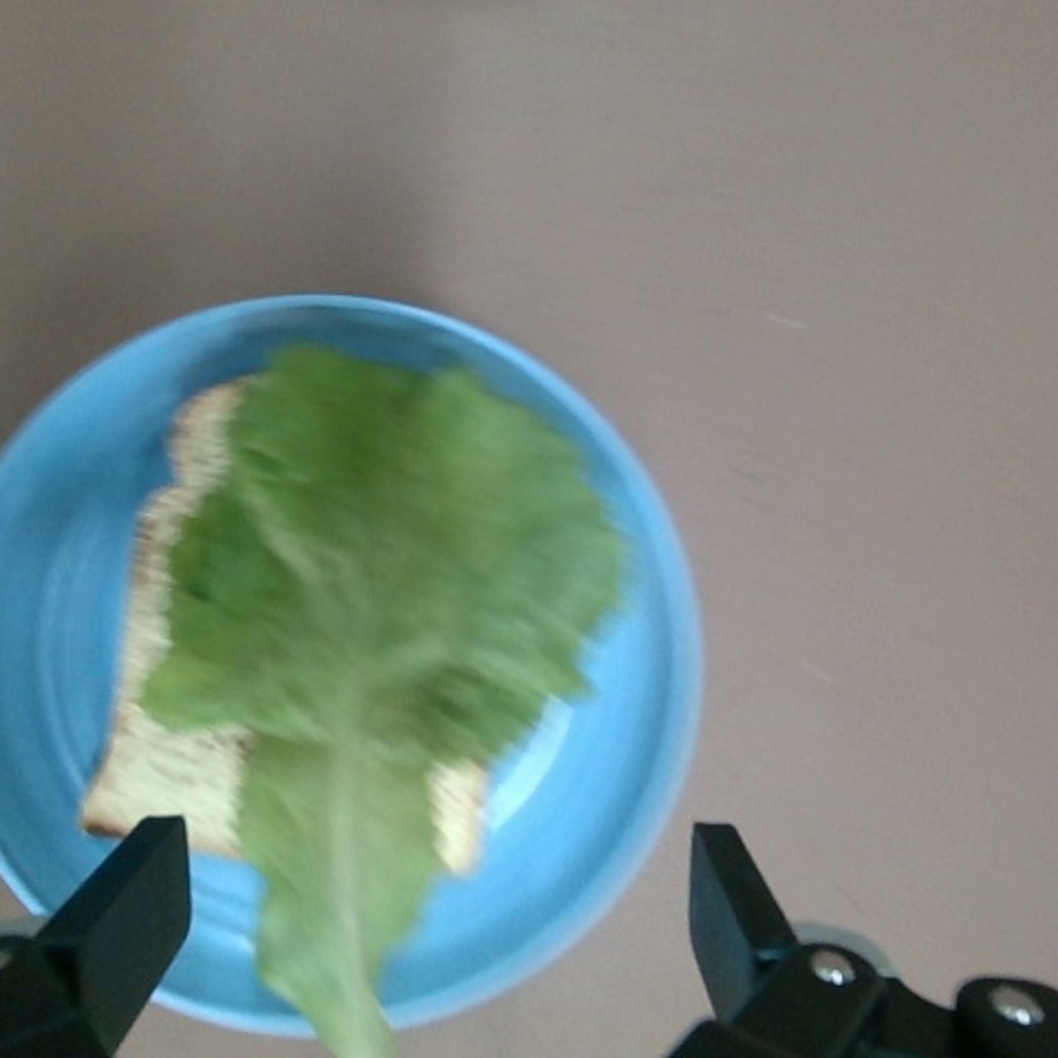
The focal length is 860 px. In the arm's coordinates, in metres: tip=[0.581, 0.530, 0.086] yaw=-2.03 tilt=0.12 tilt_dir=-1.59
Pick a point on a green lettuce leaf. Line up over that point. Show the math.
Green lettuce leaf: pixel (397, 571)
Going straight down, the gripper lands at: (436, 749)
Gap right in the image: about -0.009 m
Gap up in the image: about 0.048 m
Image right, in the arm's axes = (cos(yaw), sin(yaw)) = (cos(-2.03), sin(-2.03)) = (-0.443, -0.896)
Image up, in the arm's axes = (-sin(yaw), cos(yaw)) = (0.896, -0.443)
Move = gap right * image right + gap up * image up = -0.009 * (-0.443, -0.896) + 0.048 * (0.896, -0.443) = (0.047, -0.013) m
New position = tip + move = (0.581, 0.530) + (0.047, -0.013) = (0.628, 0.517) m
Distance to move = sqrt(0.047^2 + (-0.013)^2) = 0.049 m
Lined up already (within 0.02 m)? 0.049 >= 0.02, so no
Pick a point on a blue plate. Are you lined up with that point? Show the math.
Blue plate: pixel (40, 560)
Going straight down, the gripper lands at: (436, 749)
Gap right in the image: about -0.101 m
Gap up in the image: about 0.051 m
Image right, in the arm's axes = (cos(yaw), sin(yaw)) = (cos(-2.03), sin(-2.03)) = (-0.443, -0.896)
Image up, in the arm's axes = (-sin(yaw), cos(yaw)) = (0.896, -0.443)
Move = gap right * image right + gap up * image up = -0.101 * (-0.443, -0.896) + 0.051 * (0.896, -0.443) = (0.090, 0.068) m
New position = tip + move = (0.581, 0.530) + (0.090, 0.068) = (0.671, 0.598) m
Distance to move = sqrt(0.090^2 + 0.068^2) = 0.113 m
Lined up (within 0.02 m)? 0.113 >= 0.02, so no
